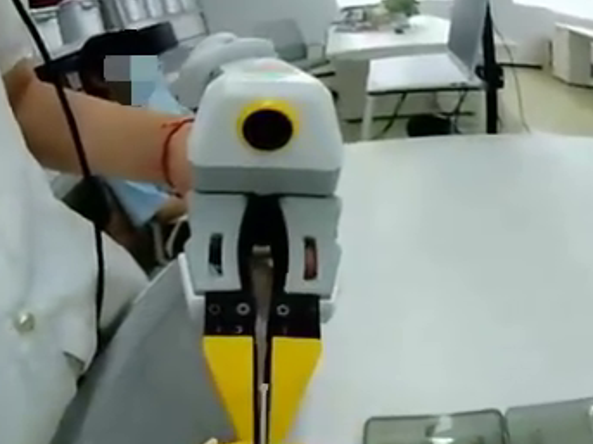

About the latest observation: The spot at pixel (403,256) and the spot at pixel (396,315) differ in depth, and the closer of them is the spot at pixel (396,315).
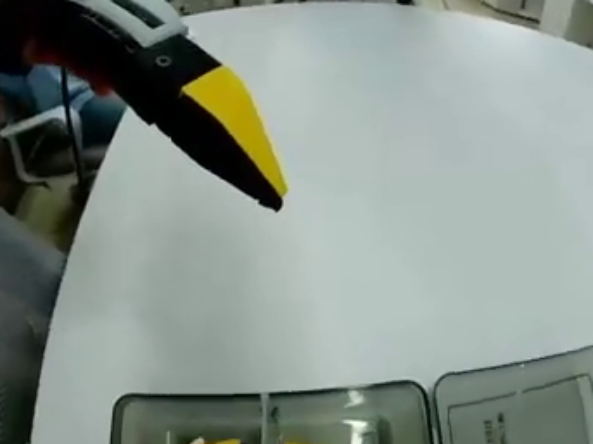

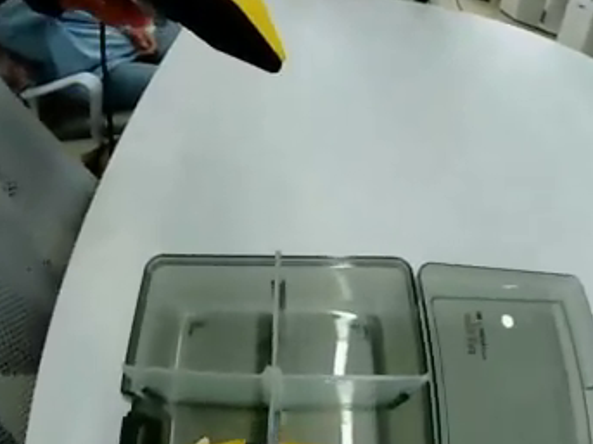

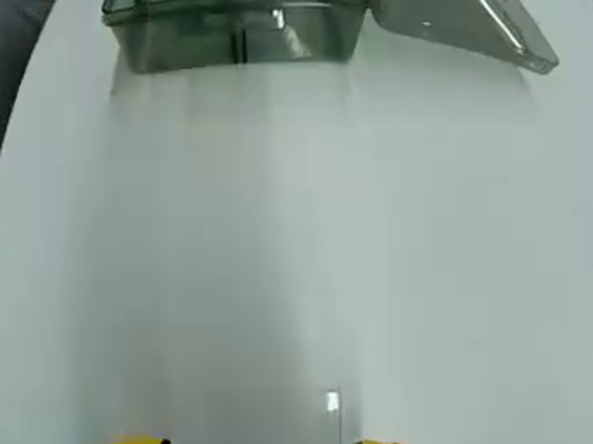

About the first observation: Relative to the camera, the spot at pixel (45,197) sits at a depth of 0.209 meters.
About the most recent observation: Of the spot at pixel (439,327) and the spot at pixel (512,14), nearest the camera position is the spot at pixel (439,327).
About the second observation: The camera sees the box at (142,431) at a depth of 0.113 meters.
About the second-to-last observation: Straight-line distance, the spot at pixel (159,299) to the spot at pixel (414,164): 0.204 meters.
